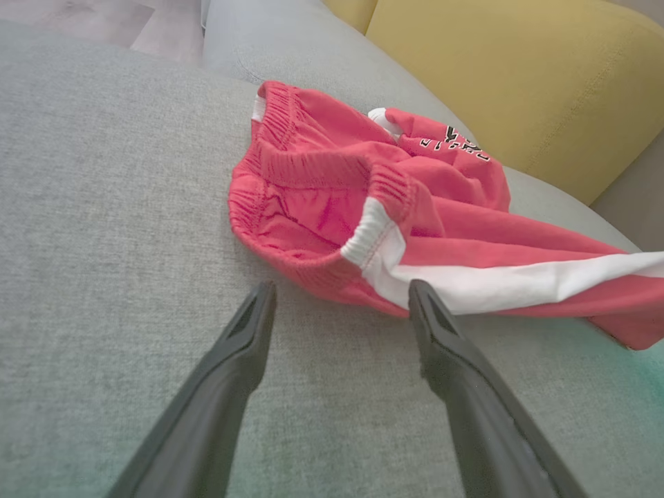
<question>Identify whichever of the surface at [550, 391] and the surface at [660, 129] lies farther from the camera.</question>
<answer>The surface at [660, 129]</answer>
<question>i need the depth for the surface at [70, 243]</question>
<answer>130 millimeters</answer>
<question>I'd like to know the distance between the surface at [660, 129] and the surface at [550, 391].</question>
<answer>855 millimeters</answer>
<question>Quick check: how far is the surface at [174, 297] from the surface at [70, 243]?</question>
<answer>45 millimeters</answer>
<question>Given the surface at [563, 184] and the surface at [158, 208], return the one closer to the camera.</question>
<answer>The surface at [158, 208]</answer>
